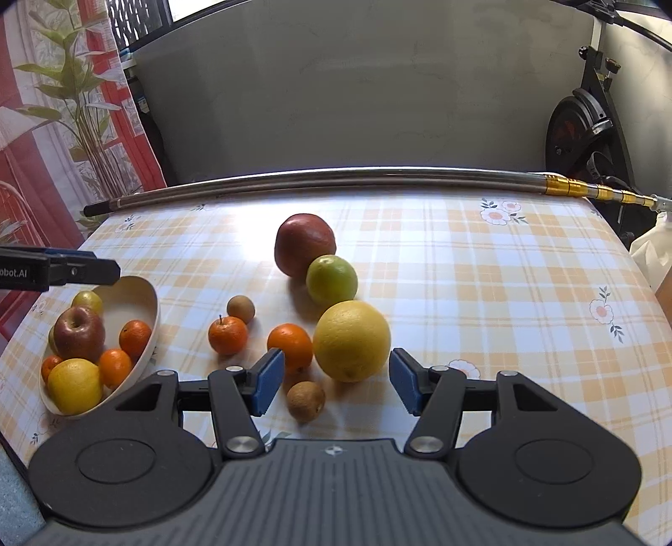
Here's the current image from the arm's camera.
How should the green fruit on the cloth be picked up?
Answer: Grip it gently around its sides and lift it straight up, taking care not to knock the fruit next to it.
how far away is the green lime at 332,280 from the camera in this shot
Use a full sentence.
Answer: The estimated depth of the green lime at 332,280 from the camera is 0.261 metres.
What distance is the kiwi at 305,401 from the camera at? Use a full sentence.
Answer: As far as I can tell, the kiwi at 305,401 is 0.200 metres from the camera.
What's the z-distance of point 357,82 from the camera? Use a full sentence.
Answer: Point 357,82 appears at a camera distance of 1.168 metres.
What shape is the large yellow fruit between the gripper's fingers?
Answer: Round, almost a sphere
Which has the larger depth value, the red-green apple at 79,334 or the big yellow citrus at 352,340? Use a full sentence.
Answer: Between the red-green apple at 79,334 and the big yellow citrus at 352,340, the greater distance from the camera belongs to the red-green apple.
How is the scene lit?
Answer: Daylight seems to come from behind the table, leaving a bright glare on the cloth and the near sides of things in shade.
